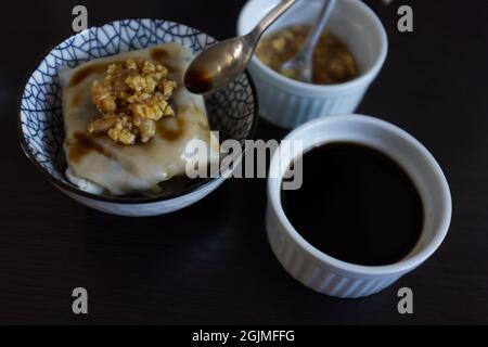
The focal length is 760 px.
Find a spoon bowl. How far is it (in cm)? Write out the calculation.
Position in the image: (219, 64)
Edges: (187, 87), (255, 38)
Size in pixels = sqrt((255 - 187)^2 + (87 - 38)^2) = 84 px
Actual size ≈ 3.9 cm
Distance = focal length * actual size / size in pixels = 760 * 3.9 / 84 = 35.3 cm
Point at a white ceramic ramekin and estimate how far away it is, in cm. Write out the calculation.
Position in the image: (332, 267)
Edges: (297, 278), (412, 139)
Size in pixels = sqrt((412 - 297)^2 + (278 - 139)^2) = 180 px
Actual size ≈ 8.2 cm
Distance = focal length * actual size / size in pixels = 760 * 8.2 / 180 = 34.6 cm
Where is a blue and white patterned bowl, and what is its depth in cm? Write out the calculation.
Position in the image: (105, 43)
Edges: (18, 117), (255, 102)
Size in pixels = sqrt((255 - 18)^2 + (117 - 102)^2) = 237 px
Actual size ≈ 11.4 cm
Distance = focal length * actual size / size in pixels = 760 * 11.4 / 237 = 36.6 cm
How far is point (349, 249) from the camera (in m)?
0.345
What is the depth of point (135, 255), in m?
0.361
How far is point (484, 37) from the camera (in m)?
0.469
